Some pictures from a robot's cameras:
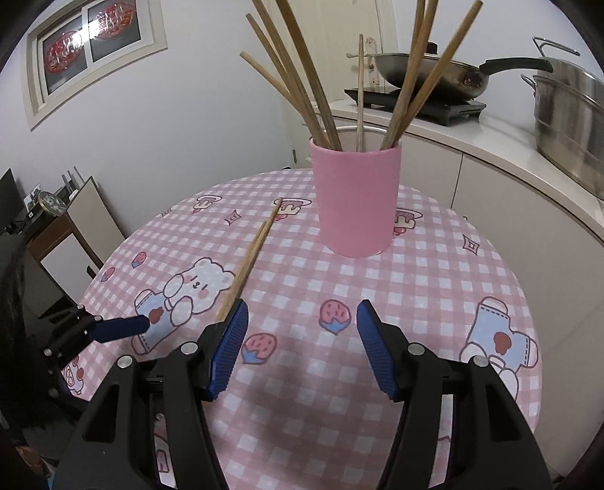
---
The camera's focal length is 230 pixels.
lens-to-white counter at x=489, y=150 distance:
25 cm
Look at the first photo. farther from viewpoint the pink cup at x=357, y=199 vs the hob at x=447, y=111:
The hob
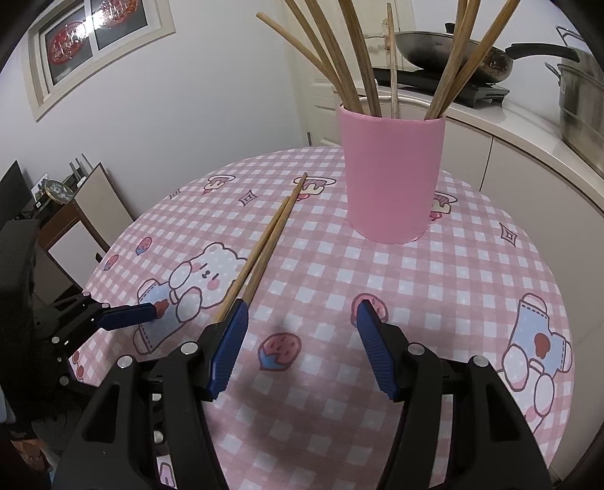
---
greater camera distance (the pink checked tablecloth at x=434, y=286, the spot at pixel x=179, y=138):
The spot at pixel x=179, y=138
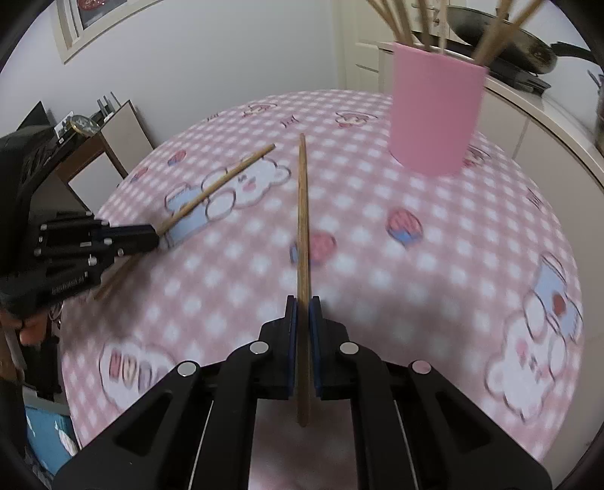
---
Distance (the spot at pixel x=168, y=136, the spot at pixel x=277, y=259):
157 cm
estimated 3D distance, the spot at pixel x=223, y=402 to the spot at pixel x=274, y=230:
13 cm
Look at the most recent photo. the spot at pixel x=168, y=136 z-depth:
124 cm
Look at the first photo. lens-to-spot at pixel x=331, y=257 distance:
23 cm
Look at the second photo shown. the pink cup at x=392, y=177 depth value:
15 cm
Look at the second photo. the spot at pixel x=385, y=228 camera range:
18 cm
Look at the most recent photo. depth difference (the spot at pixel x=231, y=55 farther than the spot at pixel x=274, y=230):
85 cm
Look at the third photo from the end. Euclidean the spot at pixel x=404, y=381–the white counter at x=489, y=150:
38 cm
